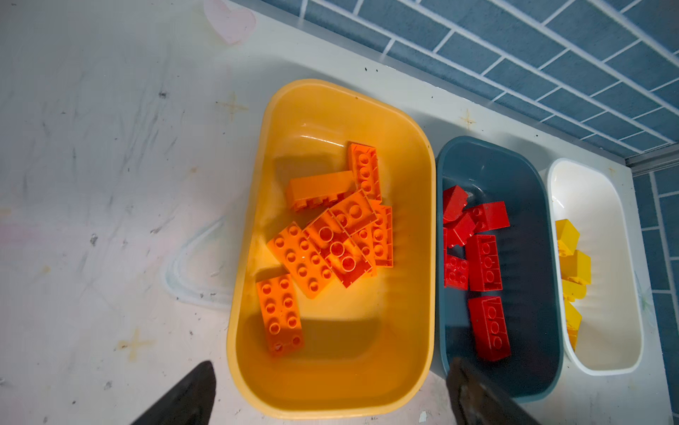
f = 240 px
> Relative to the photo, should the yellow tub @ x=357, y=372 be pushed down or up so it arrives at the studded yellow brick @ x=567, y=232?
up
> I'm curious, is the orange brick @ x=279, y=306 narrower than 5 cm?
Yes.
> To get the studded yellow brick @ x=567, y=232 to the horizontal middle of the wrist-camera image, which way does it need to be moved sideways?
left
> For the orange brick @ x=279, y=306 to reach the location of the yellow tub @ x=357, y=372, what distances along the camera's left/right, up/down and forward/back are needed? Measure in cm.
right 7.2 / down 6.1 / forward 0.8
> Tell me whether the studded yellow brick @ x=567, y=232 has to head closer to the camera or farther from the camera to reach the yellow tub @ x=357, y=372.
closer
